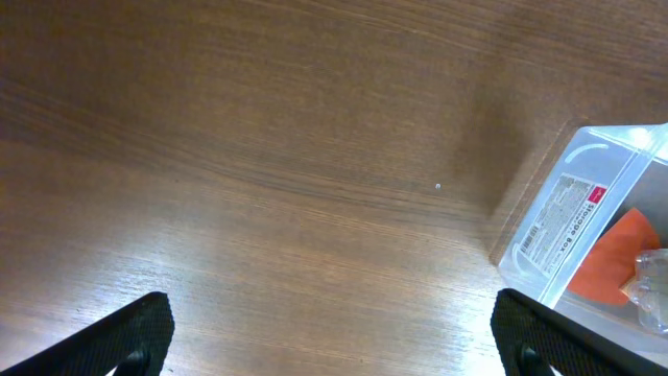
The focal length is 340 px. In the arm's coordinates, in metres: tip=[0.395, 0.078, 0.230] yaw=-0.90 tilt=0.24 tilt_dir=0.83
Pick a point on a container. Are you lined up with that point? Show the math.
Container: pixel (606, 177)
Spot straight below the gripper: (344, 170)
Offset right in the image ≈ 0.194 m
Offset up in the image ≈ 0.011 m, after correcting for the viewing angle (in raw pixels, the point is below the landing spot)
Image right, in the arm's axes = (cos(yaw), sin(yaw)) = (cos(-0.90), sin(-0.90)) = (0.622, -0.783)
Image up, in the arm's axes = (-sin(yaw), cos(yaw)) = (0.783, 0.622)
Move = offset right * image right + offset up * image up = 0.194 * (0.622, -0.783) + 0.011 * (0.783, 0.622) = (0.129, -0.145) m
New position = tip + move = (0.395, 0.078) + (0.129, -0.145) = (0.524, -0.067) m
Length of the move = sqrt(0.129^2 + (-0.145)^2) = 0.194 m
Lined up (within 0.02 m)? 0.194 >= 0.02, so no
